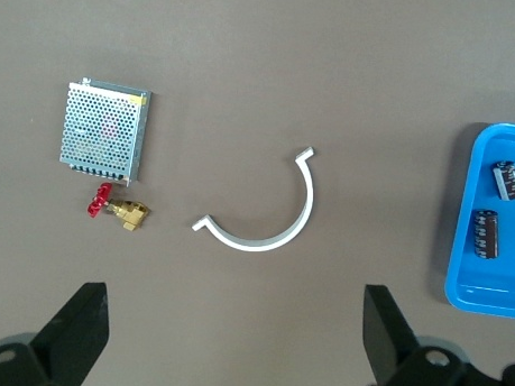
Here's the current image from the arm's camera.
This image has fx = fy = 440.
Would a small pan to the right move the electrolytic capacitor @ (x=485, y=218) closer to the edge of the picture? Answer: no
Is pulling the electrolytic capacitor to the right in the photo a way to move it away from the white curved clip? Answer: yes
